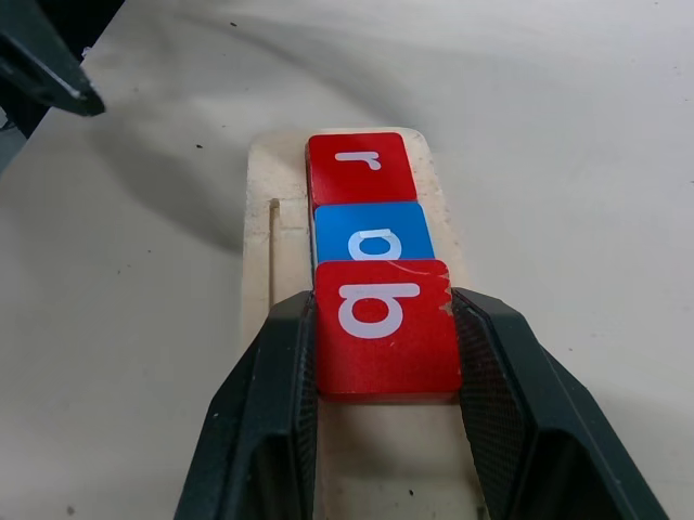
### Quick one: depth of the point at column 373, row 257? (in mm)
Approximately 111 mm.

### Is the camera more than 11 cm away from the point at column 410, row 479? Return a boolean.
False

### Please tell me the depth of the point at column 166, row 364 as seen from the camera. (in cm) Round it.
Approximately 10 cm.

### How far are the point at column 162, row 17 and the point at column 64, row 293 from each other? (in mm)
Approximately 145 mm.

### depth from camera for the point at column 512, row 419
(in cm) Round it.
Approximately 6 cm.

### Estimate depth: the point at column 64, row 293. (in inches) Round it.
Approximately 4 in.

